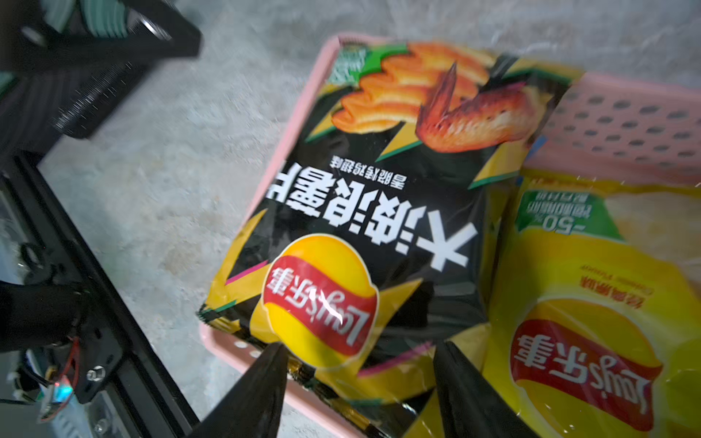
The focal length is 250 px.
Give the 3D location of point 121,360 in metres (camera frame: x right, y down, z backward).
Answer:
(-0.259, 0.148, -0.269)

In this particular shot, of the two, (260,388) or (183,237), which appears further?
(183,237)

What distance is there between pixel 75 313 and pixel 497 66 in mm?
465

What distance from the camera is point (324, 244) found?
12.0cm

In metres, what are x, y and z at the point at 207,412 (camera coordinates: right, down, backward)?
(-0.151, 0.185, -0.248)

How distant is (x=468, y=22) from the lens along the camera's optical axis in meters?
0.267

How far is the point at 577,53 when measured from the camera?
23.8 cm

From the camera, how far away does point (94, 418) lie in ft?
0.873

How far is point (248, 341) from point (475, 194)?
0.437ft

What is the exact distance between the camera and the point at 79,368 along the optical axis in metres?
0.270

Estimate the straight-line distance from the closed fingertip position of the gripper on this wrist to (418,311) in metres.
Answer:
0.030

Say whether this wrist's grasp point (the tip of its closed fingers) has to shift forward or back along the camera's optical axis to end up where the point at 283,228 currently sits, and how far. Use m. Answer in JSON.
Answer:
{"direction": "forward", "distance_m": 0.036}

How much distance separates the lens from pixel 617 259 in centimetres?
13.8

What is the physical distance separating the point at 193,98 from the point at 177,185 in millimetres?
116

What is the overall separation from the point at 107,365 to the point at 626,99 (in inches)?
20.20

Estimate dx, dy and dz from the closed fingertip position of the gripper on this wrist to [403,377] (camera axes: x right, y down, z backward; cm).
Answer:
(1.9, 1.2, -0.7)

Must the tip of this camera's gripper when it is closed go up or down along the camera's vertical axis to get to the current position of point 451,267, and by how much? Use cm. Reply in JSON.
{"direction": "up", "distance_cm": 3.0}

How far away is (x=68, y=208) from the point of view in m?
0.355

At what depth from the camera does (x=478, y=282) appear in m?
0.105

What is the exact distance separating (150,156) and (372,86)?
35.4 cm

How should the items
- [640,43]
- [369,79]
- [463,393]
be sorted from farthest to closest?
[640,43]
[369,79]
[463,393]

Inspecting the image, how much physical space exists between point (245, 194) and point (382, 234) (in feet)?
0.733

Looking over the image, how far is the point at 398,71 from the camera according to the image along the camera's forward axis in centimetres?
14.6

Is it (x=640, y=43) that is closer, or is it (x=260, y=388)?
(x=260, y=388)

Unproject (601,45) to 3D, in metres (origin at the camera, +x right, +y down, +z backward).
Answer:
(0.235, -0.153, -0.235)

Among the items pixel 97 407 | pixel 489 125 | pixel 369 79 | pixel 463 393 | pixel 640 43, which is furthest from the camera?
pixel 97 407

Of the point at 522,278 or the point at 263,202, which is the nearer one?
the point at 263,202
